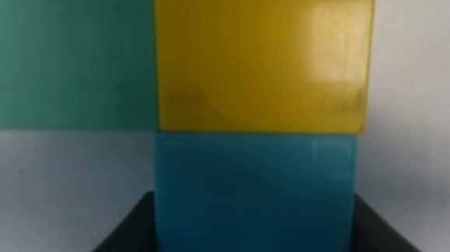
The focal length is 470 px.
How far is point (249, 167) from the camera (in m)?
0.09
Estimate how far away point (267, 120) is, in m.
0.09
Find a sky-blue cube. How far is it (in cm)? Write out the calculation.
Position in the image: (256, 208)
Edges: (155, 205), (353, 205)
Size in the image = 353 − 155 = 198 px
Real size ≈ 3.9 cm
Distance from the camera = focal length × real size / size in the image = 470 × 3.9 / 198 = 9.3 cm
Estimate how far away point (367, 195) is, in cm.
14.0
